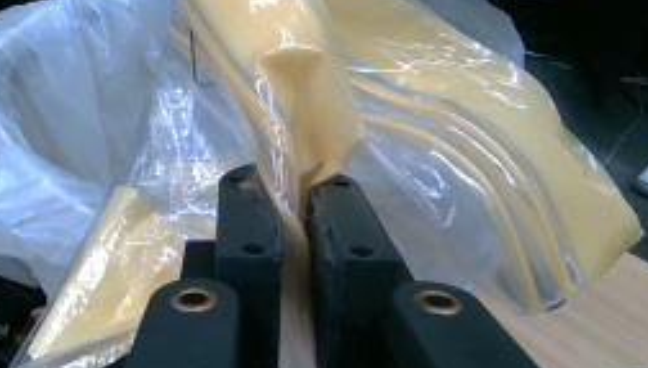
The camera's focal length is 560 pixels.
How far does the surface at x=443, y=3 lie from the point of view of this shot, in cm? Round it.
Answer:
Roughly 27 cm.
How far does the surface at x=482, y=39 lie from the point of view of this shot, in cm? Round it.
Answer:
Roughly 25 cm.
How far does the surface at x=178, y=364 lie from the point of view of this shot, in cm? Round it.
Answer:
Roughly 6 cm.
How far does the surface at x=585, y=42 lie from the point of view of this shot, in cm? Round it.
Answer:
Roughly 177 cm.
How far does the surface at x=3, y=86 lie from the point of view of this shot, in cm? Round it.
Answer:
Roughly 21 cm.
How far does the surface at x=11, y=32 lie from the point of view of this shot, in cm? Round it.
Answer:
Roughly 23 cm.
